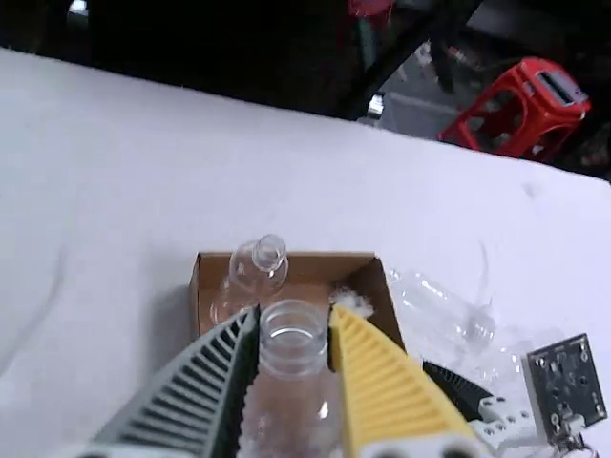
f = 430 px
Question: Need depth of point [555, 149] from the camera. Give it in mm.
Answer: 1604 mm, roughly.

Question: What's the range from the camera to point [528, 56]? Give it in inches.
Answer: It's about 86.7 in away.

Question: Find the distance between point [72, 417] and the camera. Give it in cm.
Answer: 28.5 cm or so.

